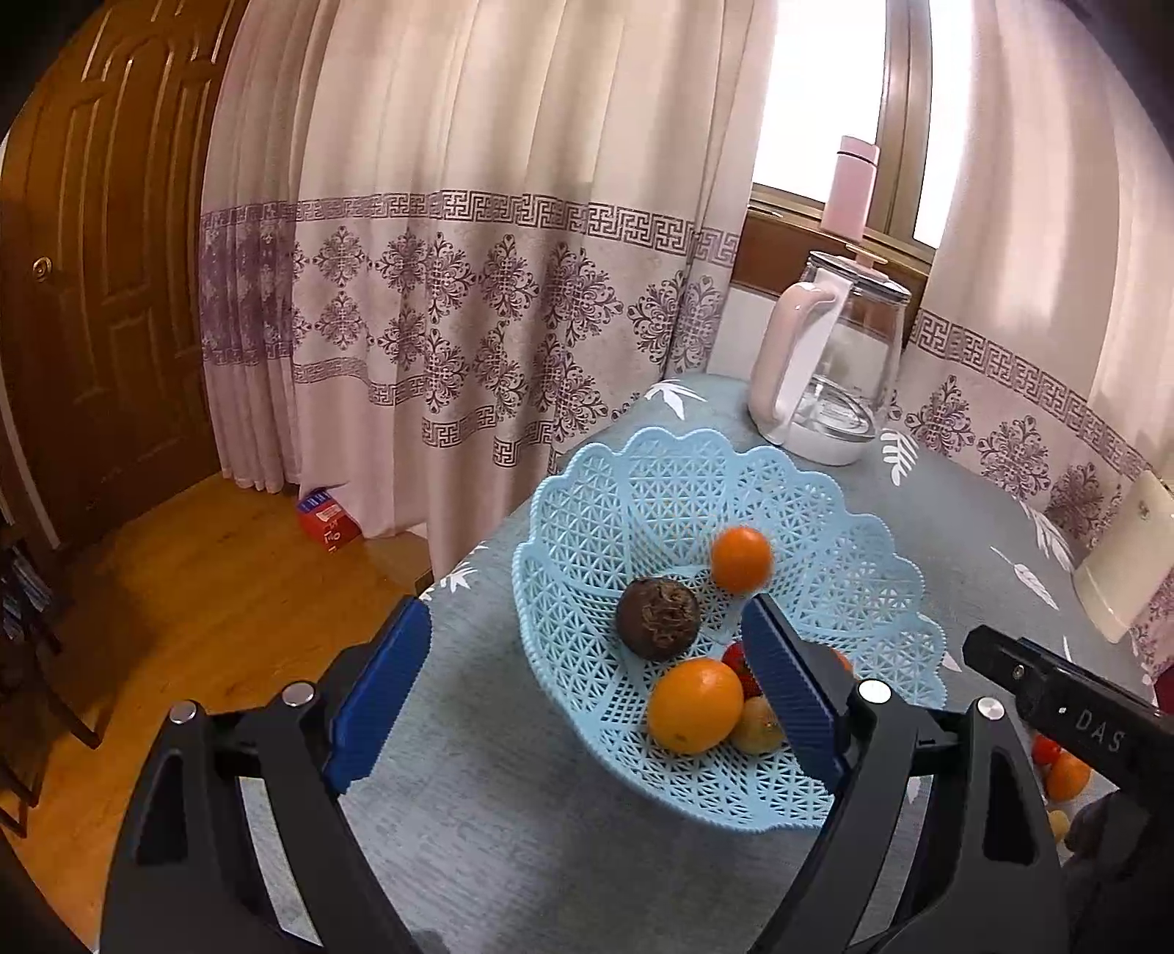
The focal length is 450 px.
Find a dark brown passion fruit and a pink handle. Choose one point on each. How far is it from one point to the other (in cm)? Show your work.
Dark brown passion fruit: at (657, 618), depth ≈ 19.3 cm
Pink handle: at (775, 362), depth ≈ 33.7 cm
Offset in the image plane ≈ 20.1 cm
Depth offset = 33.7 − 19.3 = 14.4 cm
Straight-line distance = √(offset in the image plane² + depth offset²) = √(20.1² + 14.4²) = 24.7 cm
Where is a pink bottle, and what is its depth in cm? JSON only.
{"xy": [850, 188], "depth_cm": 44.8}
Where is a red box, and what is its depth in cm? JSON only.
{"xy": [329, 519], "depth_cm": 111.8}
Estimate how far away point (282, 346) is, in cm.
101.7
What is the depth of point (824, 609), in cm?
22.9
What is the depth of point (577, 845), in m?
0.124
